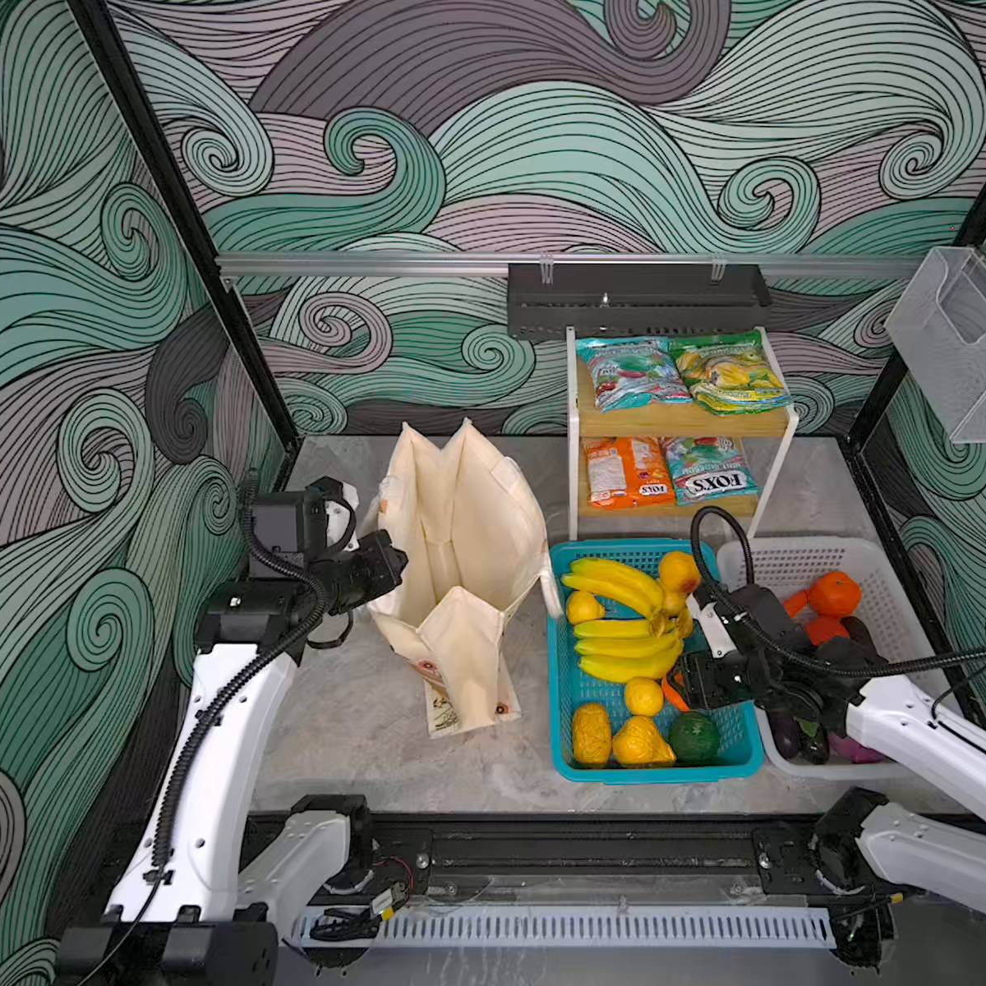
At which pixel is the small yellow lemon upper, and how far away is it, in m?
(582, 607), 0.939 m
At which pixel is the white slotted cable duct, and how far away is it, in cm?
(761, 923), 71.5 cm
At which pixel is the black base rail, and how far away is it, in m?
(425, 854), 0.752 m
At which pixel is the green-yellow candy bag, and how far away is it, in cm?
(727, 375), 79.2 cm
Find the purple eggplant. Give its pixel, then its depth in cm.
(788, 741), 79.8 cm
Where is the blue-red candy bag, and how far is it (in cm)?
(623, 373), 79.3 cm
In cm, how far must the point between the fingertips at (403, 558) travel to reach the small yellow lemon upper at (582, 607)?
31.6
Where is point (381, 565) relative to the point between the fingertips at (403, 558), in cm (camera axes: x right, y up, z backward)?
0.2, 0.5, 10.8
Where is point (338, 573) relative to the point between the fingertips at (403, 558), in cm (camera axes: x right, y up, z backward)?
-3.1, 0.2, 14.6
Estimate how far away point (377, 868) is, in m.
0.741
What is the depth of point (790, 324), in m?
1.070
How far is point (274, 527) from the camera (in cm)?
53.9
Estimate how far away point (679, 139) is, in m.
0.837
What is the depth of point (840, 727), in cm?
55.6
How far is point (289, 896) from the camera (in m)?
0.521
